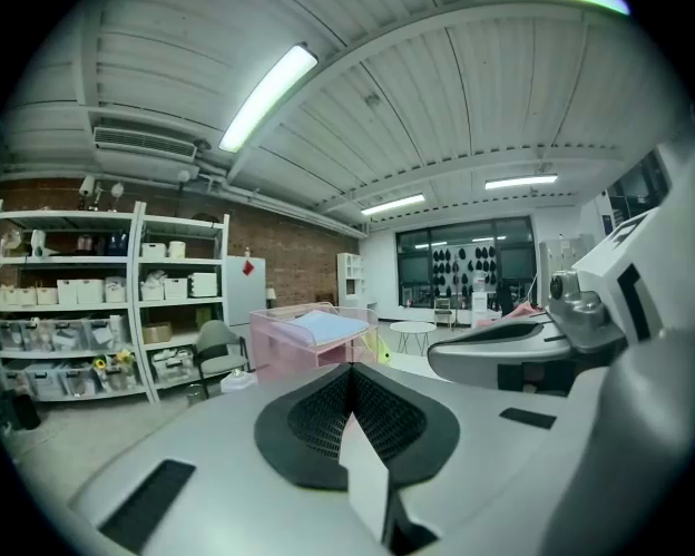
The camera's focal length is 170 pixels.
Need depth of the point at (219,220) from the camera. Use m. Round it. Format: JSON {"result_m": 2.18}
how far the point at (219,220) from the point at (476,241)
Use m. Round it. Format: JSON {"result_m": 5.37}
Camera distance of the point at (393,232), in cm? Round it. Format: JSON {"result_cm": 465}
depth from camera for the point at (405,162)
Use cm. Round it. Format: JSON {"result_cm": 219}
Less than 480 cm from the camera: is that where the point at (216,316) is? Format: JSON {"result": true}
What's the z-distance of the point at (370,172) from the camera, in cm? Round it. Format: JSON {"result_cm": 249}
